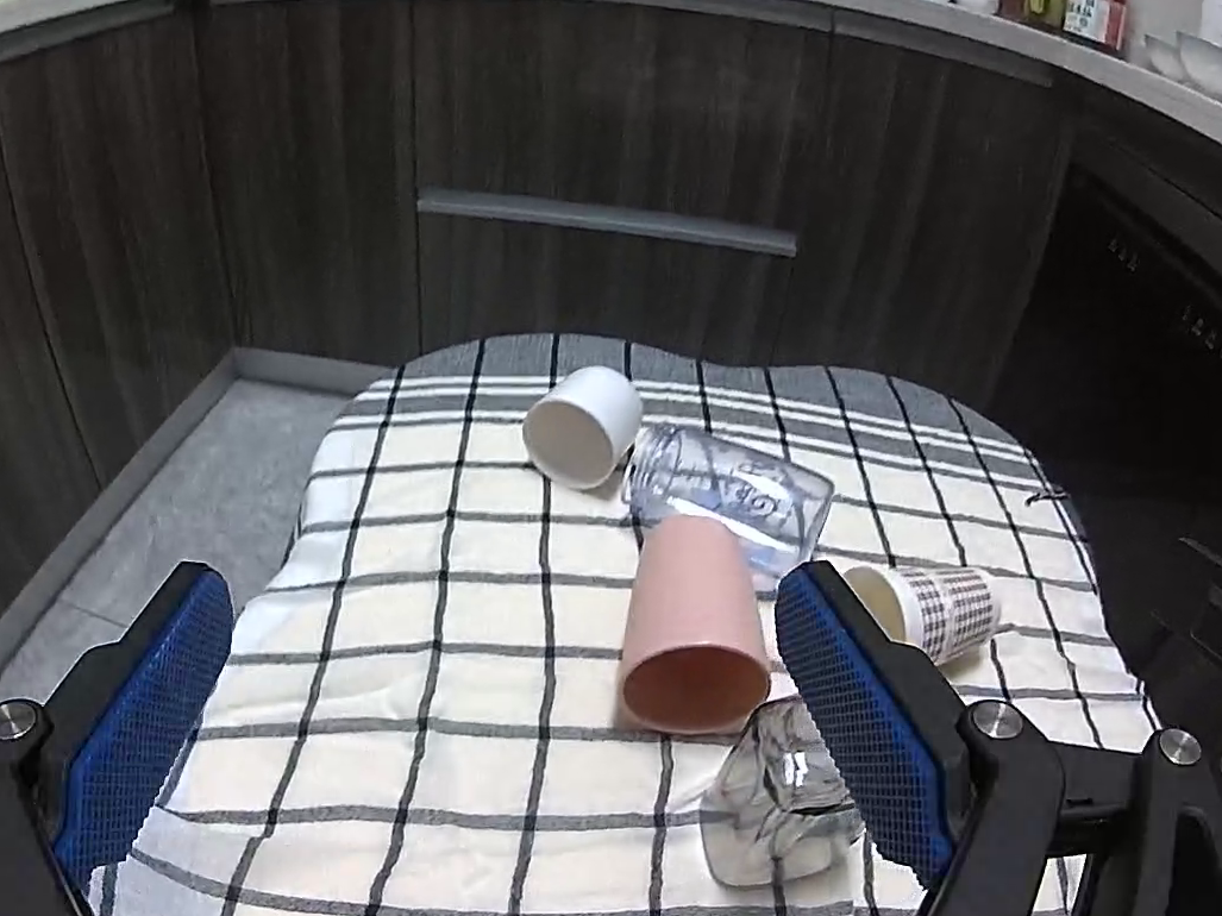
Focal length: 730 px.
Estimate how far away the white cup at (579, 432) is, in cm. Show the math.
Actual span ≈ 8.5 cm
Edge pixels: (555, 481), (611, 368)
Span in the image = √((611 - 555)² + (481 - 368)²) = 126 px
Distance from the camera = focal length × actual span / span in the image = 730 × 8.5 / 126 = 49.2 cm
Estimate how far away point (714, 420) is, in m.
0.56
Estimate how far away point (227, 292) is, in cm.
130.5
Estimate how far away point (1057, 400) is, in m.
0.83
